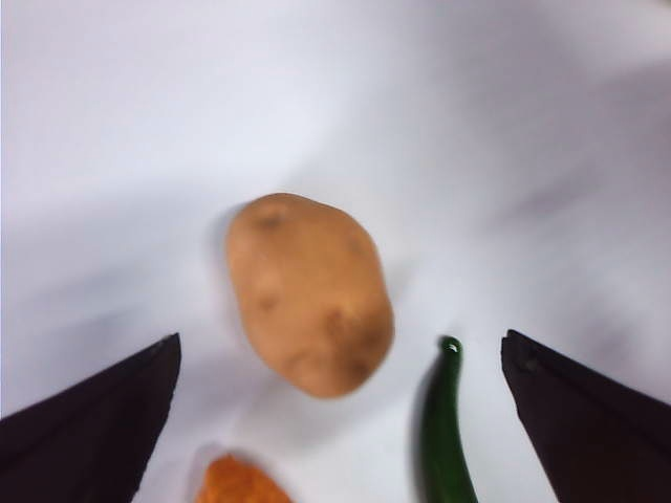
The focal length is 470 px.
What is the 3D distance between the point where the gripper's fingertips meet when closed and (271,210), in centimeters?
8.5

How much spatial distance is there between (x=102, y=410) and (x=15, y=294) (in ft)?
0.553

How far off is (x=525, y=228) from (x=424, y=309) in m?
0.086

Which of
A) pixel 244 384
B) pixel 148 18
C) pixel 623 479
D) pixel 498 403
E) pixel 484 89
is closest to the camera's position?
pixel 623 479

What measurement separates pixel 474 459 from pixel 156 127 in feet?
0.766

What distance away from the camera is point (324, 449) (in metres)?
0.227

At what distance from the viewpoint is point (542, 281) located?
285 millimetres

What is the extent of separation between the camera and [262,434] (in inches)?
8.73

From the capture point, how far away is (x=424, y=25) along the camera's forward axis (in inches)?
12.60

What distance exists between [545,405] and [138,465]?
0.076m

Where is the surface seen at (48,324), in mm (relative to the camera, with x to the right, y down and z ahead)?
(-130, 32, 211)

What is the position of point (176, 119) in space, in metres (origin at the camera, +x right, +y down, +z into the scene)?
(-0.090, -0.071, 0.257)

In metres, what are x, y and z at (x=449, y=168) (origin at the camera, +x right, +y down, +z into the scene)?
(0.064, -0.052, 0.291)

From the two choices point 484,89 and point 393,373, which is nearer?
point 393,373

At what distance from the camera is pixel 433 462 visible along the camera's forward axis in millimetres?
218

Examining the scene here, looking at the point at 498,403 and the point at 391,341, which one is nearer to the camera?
the point at 498,403

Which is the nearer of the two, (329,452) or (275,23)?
(329,452)

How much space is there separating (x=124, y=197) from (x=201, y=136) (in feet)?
0.171

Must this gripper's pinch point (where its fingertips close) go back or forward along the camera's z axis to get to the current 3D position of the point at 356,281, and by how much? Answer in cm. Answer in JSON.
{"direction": "forward", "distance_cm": 5.8}

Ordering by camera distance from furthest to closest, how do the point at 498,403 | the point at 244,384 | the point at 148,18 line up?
the point at 148,18, the point at 244,384, the point at 498,403

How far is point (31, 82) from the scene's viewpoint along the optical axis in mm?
242

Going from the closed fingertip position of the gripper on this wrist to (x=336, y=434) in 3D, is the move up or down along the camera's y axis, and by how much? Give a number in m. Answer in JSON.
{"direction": "down", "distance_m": 0.061}

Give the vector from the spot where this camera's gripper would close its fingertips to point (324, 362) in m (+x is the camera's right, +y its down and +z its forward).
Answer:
(-0.007, 0.014, 0.046)

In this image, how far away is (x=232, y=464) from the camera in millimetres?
194

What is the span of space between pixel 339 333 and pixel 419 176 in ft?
0.449

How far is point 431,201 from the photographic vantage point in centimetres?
28.1

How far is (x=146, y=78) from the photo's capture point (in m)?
0.260
